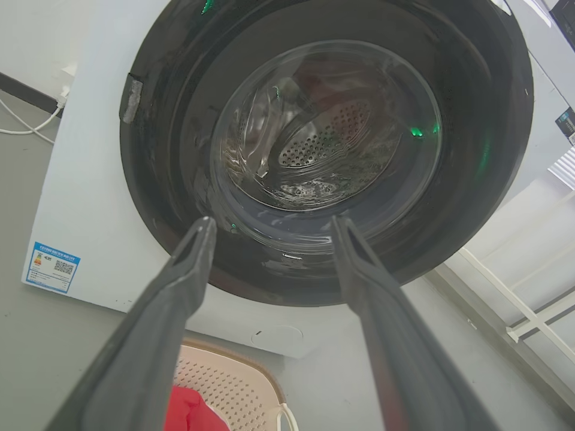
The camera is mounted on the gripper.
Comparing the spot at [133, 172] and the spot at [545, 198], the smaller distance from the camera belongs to the spot at [133, 172].
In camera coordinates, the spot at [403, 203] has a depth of eighteen inches.
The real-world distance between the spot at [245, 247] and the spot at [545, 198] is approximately sixty-five inches.
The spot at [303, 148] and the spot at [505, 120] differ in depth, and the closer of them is the spot at [505, 120].
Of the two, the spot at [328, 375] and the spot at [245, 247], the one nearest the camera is the spot at [245, 247].
